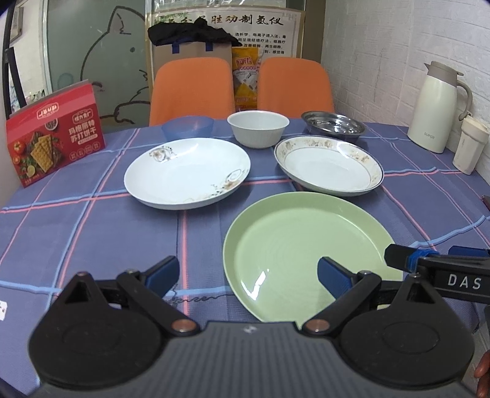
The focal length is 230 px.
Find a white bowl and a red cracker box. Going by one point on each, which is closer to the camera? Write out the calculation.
White bowl: pixel (256, 133), depth ≈ 36.5 cm
Red cracker box: pixel (63, 122), depth ≈ 31.6 cm
Depths: 31.6 < 36.5
Closer: red cracker box
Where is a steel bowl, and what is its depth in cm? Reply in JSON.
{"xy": [337, 126], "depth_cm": 46.1}
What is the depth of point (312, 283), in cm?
19.5
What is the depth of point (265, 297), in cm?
18.5
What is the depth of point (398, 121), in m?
0.706
